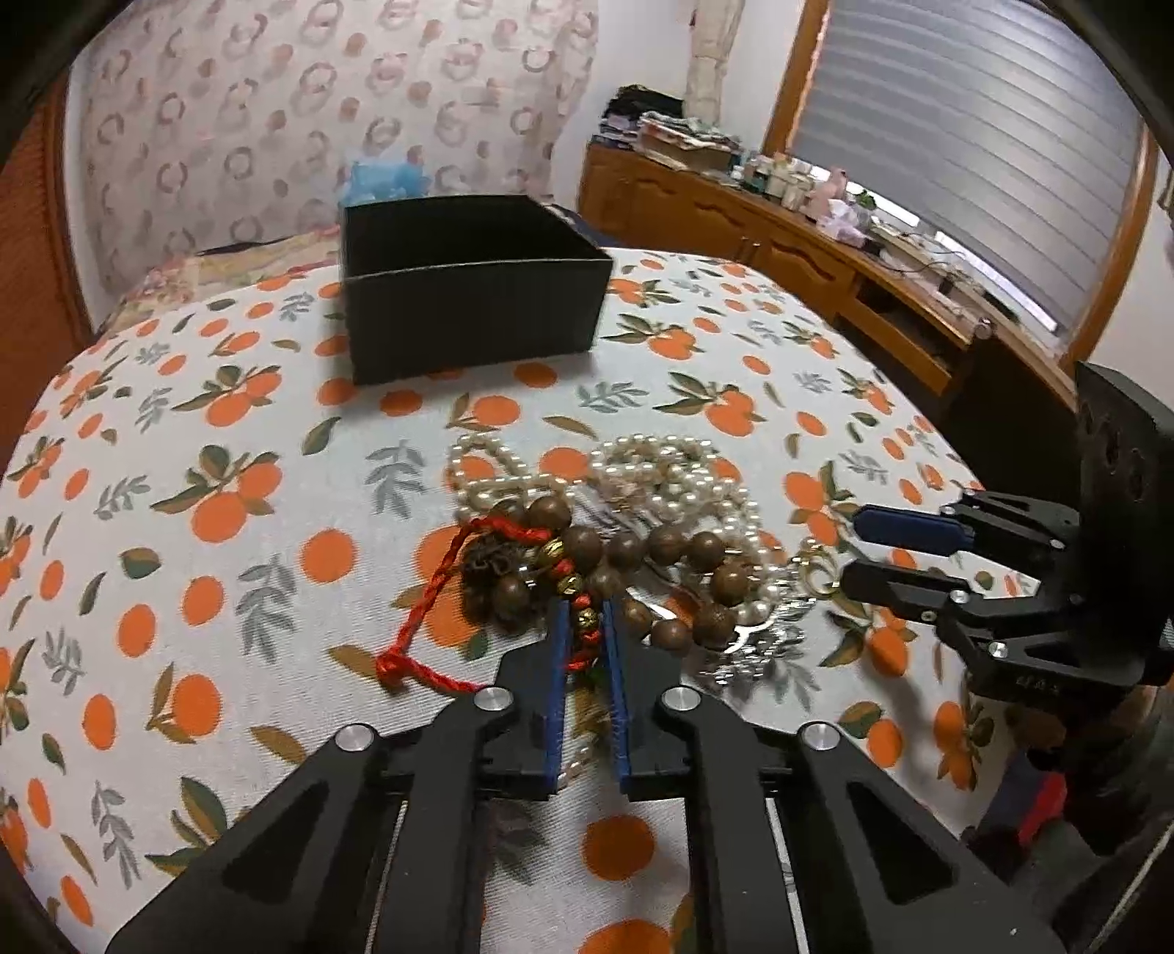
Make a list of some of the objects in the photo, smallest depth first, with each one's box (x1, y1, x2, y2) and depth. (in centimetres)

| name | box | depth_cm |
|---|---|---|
| black open box | [340, 194, 613, 385] | 16.6 |
| white pearl necklace | [449, 434, 789, 627] | 17.6 |
| wooden cabinet | [747, 228, 856, 321] | 110.9 |
| wooden cabinet | [684, 189, 765, 262] | 136.8 |
| blue plastic bag | [339, 161, 431, 206] | 139.6 |
| wooden cabinet | [626, 169, 695, 252] | 155.2 |
| wooden cabinet | [578, 149, 632, 237] | 181.3 |

